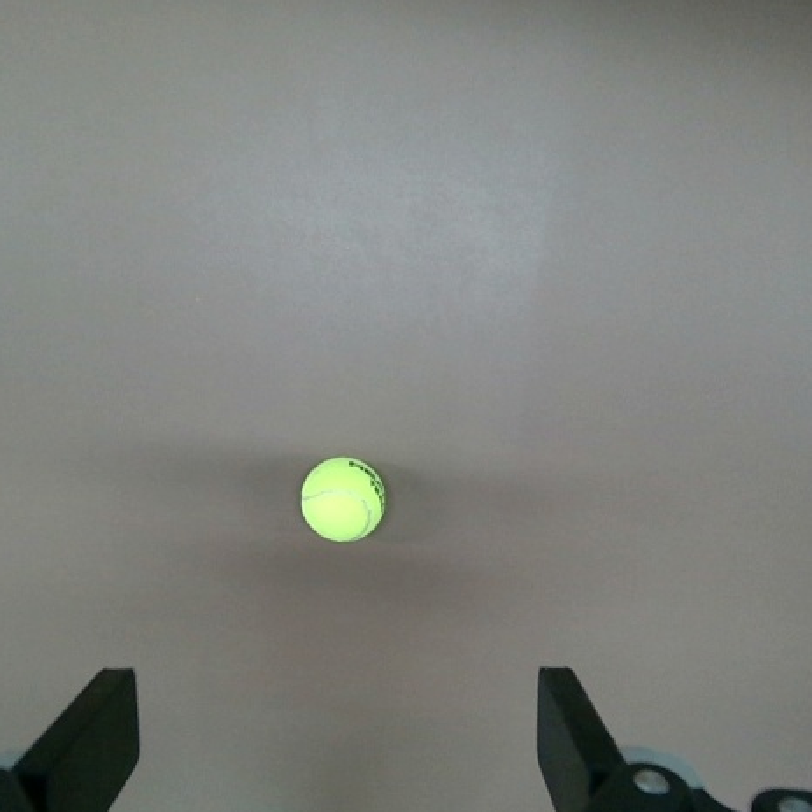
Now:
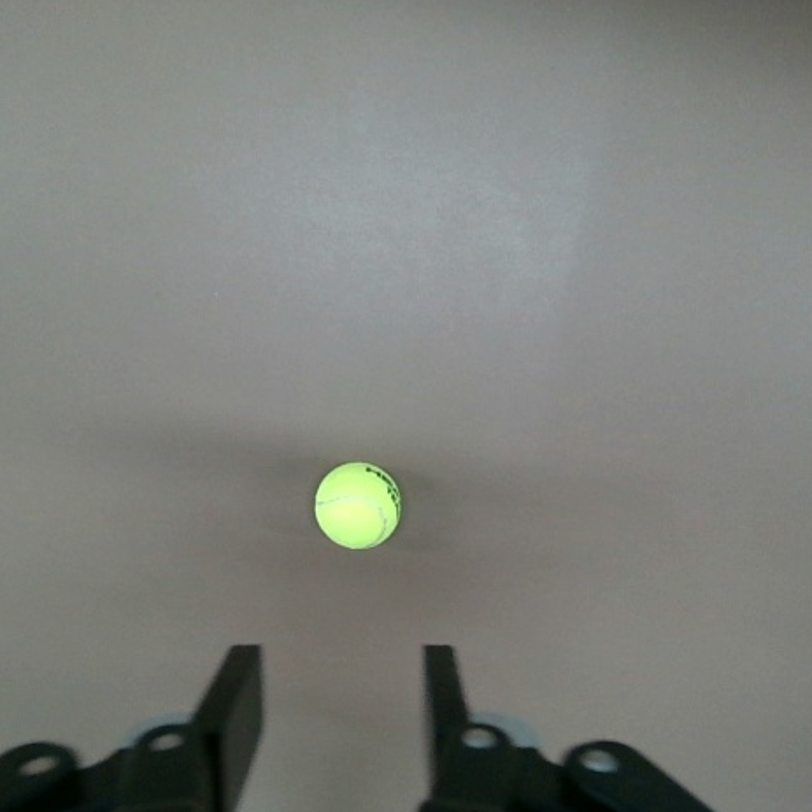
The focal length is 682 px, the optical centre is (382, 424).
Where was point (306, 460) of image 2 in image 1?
[291, 458]
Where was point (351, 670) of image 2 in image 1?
[344, 664]
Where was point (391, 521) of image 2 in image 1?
[376, 513]
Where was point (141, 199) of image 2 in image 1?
[120, 209]
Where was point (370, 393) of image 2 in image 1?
[351, 390]
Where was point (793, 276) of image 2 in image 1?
[758, 259]
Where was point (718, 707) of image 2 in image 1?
[706, 686]
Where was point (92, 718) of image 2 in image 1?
hidden
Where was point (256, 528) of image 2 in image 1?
[245, 527]
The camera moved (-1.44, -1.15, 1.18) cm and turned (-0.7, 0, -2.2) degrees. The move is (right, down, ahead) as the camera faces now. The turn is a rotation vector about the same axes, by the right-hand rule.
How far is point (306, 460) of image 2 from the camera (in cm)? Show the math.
Same point in image 1: (291, 458)
Lens distortion: small
With the camera's turn undone = (291, 458) rotated by (0.7, 0, 2.2) degrees = (290, 446)
Disparity in x = 290 - 306 = -16 px
Pixels from centre = 290 - 382 = -92 px
Depth = (focal length * move right - pixels from centre * move ahead) / disparity = (682 * (-1.44) - (-92) * 1.18) / (-16) = (-982.08 - (-108.56)) / (-16) = -873.52 / (-16) = 54.6 cm
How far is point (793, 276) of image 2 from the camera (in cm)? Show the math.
Same point in image 1: (758, 259)
Lens distortion: small
With the camera's turn undone = (758, 259) rotated by (0.7, 0, 2.2) degrees = (765, 265)
Disparity in x = 765 - 793 = -28 px
Pixels from centre = 765 - 382 = 383 px
Depth = (focal length * move right - pixels from centre * move ahead) / disparity = (682 * (-1.44) - 383 * 1.18) / (-28) = (-982.08 - 451.94) / (-28) = -1434.02 / (-28) = 51.2 cm
